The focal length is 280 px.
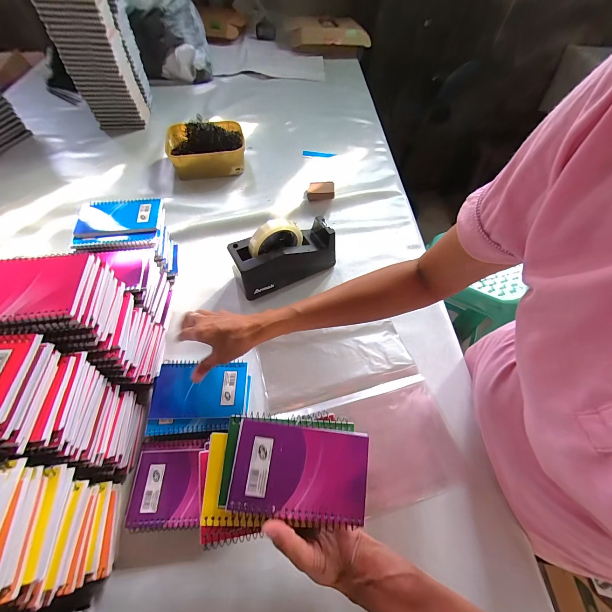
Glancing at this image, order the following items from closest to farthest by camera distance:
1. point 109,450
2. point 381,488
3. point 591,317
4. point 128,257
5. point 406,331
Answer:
1. point 591,317
2. point 109,450
3. point 381,488
4. point 128,257
5. point 406,331

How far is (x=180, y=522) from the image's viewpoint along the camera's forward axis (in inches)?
13.15

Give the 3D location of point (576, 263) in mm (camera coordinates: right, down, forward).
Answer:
(180, -28, 187)

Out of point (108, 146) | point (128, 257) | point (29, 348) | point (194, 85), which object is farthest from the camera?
point (194, 85)

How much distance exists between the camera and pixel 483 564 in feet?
1.124

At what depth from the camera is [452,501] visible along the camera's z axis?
0.388m

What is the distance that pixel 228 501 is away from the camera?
10.26 inches

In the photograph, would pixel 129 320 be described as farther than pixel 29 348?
Yes

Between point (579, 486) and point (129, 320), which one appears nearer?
point (579, 486)

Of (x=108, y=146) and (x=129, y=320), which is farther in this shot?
(x=108, y=146)

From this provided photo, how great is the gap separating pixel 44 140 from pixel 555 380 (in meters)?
1.261

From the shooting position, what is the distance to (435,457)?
1.381 feet

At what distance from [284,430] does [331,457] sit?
2.10 inches

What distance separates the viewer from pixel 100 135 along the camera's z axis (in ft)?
2.778

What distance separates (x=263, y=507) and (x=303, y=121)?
1.048 m

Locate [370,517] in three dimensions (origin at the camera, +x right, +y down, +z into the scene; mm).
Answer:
(82, 271, 361)

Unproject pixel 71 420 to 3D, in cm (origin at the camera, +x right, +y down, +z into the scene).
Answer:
(-24.0, 11.7, 28.8)

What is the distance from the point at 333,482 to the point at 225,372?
224 millimetres

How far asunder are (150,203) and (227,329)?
335 millimetres

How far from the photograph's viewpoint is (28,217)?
2.285ft

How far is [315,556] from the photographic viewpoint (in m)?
0.259

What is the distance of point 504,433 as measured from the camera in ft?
1.143

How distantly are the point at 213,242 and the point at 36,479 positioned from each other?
50.7cm
